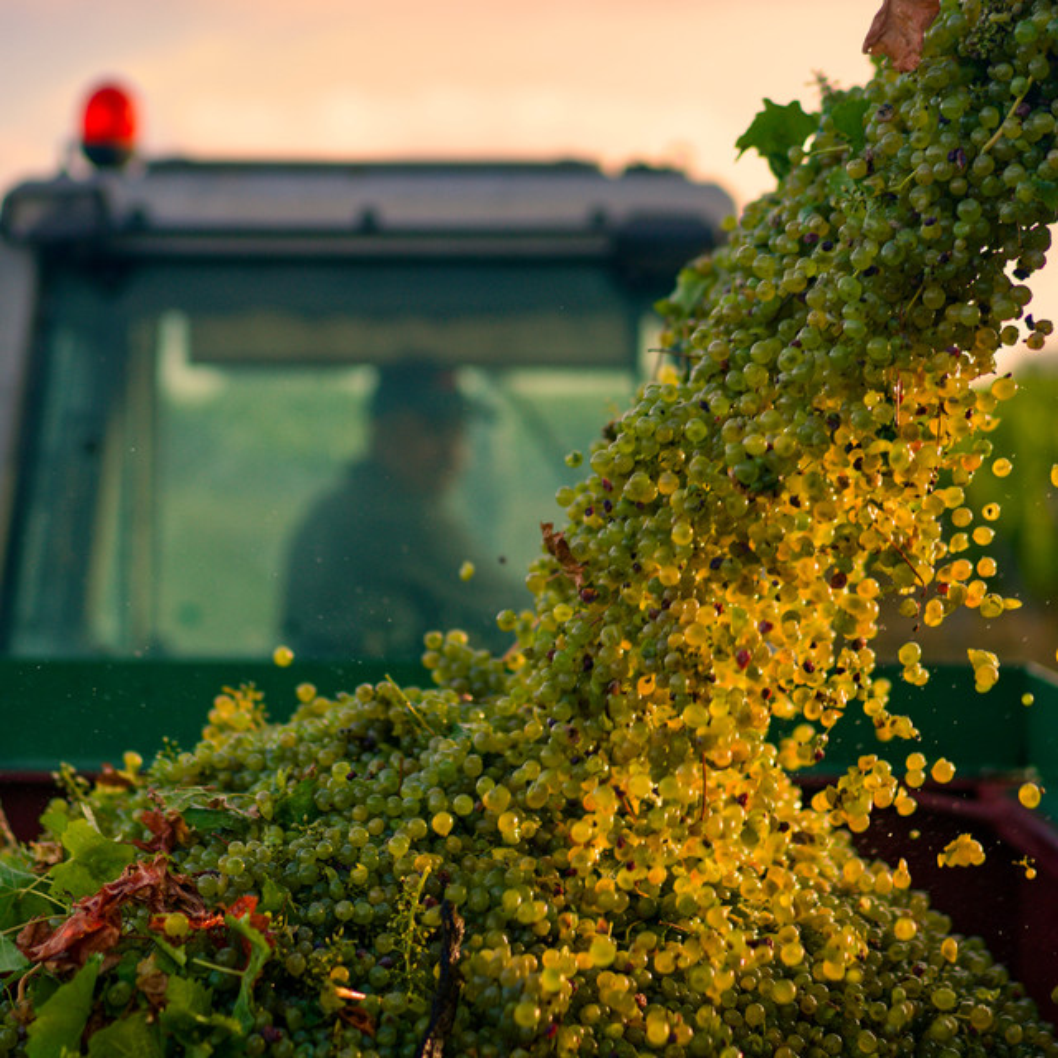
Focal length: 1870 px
Please work out how wide the person inside cab @ (395, 534) is.
1) 1.8 ft
2) 0.5 ft
3) 0.9 ft
4) 0.2 ft
Answer: 1)
real length of the red warning lamp @ (108, 126)?
1) 4.6 ft
2) 2.3 ft
3) 1.1 ft
4) 0.6 ft
Answer: 4)
Quick check: width of the red warning lamp @ (108, 126)?
1) 1.1 ft
2) 0.6 ft
3) 1.9 ft
4) 0.4 ft
Answer: 4)
What distance is there between the person inside cab @ (395, 534) and the red warning lamp @ (108, 126)?
1) 3.6 ft
2) 1.0 ft
3) 1.9 ft
Answer: 1)
